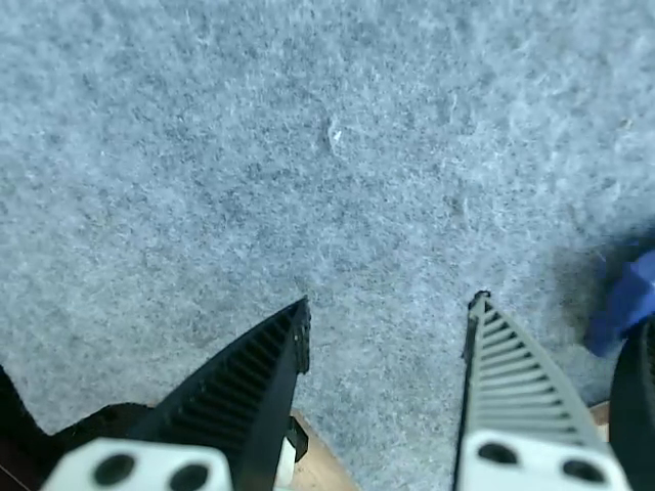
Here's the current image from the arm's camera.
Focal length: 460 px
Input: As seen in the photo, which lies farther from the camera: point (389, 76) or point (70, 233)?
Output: Point (70, 233).
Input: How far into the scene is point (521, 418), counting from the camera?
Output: Approximately 8.1 cm.
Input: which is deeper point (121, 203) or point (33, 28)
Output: Point (121, 203).
